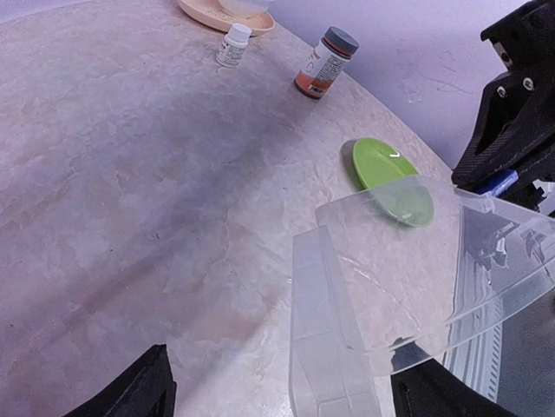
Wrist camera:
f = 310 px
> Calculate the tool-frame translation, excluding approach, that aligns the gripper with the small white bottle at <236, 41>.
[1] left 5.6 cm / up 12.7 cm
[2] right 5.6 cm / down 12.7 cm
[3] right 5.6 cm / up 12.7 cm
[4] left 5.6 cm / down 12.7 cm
[1]
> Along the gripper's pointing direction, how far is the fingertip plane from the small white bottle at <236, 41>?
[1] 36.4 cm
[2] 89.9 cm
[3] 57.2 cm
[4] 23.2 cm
[1]
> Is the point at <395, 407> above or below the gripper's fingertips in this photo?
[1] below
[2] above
[1]
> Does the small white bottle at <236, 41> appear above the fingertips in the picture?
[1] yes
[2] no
[1]
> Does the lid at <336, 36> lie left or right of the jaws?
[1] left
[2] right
[2]
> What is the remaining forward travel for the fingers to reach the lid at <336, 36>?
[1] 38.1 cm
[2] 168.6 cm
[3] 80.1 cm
[1]
